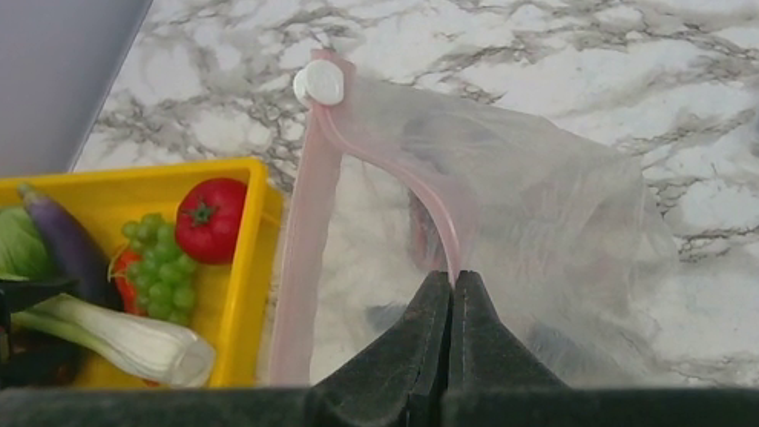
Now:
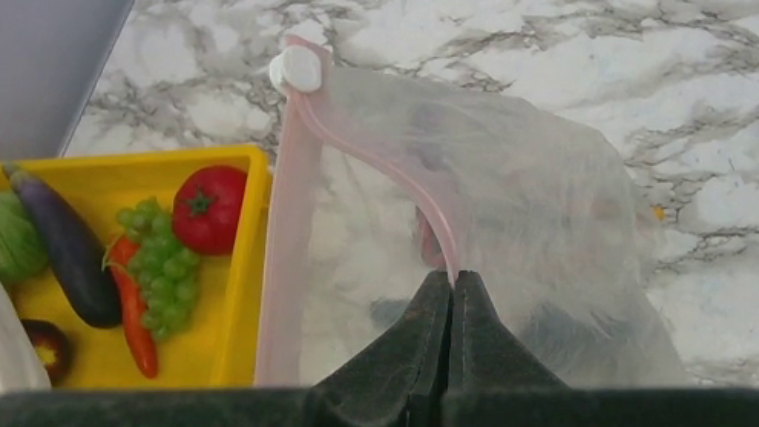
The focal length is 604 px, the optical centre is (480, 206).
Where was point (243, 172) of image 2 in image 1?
[243, 184]
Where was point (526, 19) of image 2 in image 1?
[516, 34]
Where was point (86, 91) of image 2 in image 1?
[94, 111]
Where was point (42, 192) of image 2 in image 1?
[50, 207]
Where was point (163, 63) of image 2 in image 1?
[168, 82]
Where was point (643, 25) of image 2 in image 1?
[628, 37]
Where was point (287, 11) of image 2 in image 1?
[287, 31]
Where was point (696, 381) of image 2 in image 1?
[683, 379]
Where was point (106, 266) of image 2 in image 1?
[112, 277]
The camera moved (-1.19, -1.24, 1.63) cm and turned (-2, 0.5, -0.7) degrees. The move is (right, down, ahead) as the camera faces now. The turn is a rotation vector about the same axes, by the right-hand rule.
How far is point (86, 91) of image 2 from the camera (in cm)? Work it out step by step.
Match in image 1: (94, 111)
Lens distortion: small
With the camera's turn undone = (94, 111) rotated by (2, -0.5, 0.7) degrees = (85, 84)
Parallax in y = 84 − 91 = -7 px, too small to triangulate
Depth by eye ≈ 73.9 cm
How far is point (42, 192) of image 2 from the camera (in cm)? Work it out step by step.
Match in image 1: (50, 207)
Lens distortion: too large to triangulate
Depth by eye ≈ 58.5 cm
